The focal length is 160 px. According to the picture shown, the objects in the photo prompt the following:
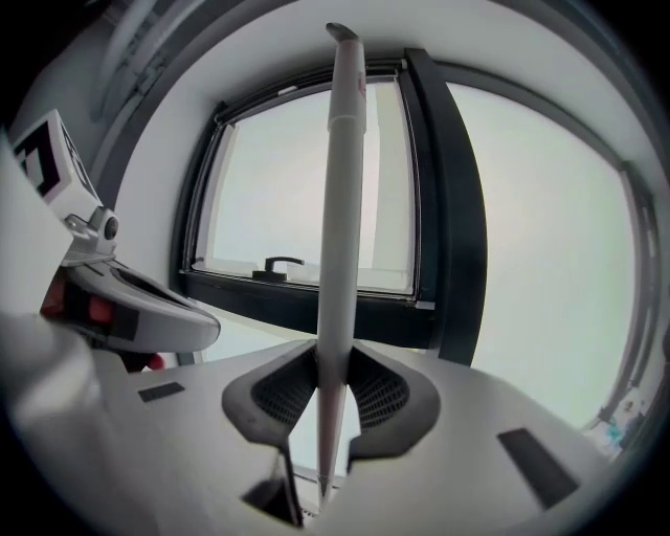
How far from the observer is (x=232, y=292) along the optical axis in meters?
0.411

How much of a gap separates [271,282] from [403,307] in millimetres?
324

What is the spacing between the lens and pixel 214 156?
0.515 meters

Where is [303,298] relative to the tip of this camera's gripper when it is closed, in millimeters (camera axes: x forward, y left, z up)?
(246, 68, -24)

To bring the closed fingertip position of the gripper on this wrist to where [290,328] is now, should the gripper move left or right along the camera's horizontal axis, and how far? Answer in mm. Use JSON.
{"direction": "left", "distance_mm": 103}

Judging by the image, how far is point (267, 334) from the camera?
1.459ft

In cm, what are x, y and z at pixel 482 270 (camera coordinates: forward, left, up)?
(21.7, -25.3, -0.9)

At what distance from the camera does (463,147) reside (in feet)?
0.736

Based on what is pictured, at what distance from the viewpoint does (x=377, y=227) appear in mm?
387

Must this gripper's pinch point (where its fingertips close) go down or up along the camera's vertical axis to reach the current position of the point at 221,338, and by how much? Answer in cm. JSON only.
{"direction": "down", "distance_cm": 23.2}

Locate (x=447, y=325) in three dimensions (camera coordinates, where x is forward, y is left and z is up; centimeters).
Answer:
(23.3, -19.4, -10.4)

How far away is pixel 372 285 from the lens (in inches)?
15.14

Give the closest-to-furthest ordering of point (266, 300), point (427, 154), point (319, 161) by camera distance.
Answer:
point (427, 154) < point (266, 300) < point (319, 161)

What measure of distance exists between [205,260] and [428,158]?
819 mm

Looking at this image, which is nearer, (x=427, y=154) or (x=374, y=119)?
(x=427, y=154)

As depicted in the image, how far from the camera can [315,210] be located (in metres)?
0.430

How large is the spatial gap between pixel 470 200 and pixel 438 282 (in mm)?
163

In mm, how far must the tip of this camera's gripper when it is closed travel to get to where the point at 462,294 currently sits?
253

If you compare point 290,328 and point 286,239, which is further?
point 286,239

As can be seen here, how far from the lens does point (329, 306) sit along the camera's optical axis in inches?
3.32

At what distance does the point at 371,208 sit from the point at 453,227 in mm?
210

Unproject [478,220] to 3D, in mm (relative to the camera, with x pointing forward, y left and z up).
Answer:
(220, -255, 80)

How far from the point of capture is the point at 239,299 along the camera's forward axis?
404 mm

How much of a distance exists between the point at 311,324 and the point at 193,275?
1.637 feet

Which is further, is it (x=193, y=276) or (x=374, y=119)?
(x=193, y=276)

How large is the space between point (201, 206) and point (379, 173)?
0.682 meters

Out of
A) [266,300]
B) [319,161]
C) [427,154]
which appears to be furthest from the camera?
[319,161]
